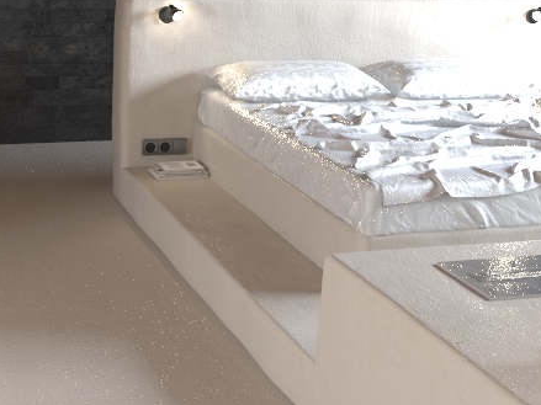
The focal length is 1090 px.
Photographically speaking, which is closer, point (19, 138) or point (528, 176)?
point (528, 176)

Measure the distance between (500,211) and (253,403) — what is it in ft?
4.15

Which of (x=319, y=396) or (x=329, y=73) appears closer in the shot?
(x=319, y=396)

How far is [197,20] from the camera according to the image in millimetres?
5628

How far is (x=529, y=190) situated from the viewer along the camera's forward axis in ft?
14.0

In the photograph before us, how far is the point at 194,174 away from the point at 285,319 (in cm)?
184

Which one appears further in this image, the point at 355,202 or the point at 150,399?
the point at 355,202

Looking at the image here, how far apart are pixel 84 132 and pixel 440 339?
15.2ft

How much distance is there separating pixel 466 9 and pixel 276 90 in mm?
1441

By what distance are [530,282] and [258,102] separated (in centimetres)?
242

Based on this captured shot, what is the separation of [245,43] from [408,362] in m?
3.14

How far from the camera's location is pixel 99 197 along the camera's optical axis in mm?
5853

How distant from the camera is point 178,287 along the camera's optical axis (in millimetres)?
4633

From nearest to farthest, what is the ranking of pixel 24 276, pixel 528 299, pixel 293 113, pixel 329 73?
pixel 528 299 → pixel 24 276 → pixel 293 113 → pixel 329 73

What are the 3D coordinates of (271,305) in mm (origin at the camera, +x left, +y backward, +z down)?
(-2, -3950, 371)

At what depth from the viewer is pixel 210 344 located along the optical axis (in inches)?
161

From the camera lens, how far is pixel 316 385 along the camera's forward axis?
351cm

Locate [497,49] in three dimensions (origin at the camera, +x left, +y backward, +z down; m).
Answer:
(-1.28, -6.34, -0.87)

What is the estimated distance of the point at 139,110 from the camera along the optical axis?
5.64 m

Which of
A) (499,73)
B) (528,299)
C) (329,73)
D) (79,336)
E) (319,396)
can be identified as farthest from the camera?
(499,73)

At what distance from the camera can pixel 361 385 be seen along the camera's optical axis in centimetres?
320

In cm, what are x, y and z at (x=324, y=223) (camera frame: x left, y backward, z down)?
(-21, -433, 8)

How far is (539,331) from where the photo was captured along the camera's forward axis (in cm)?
289
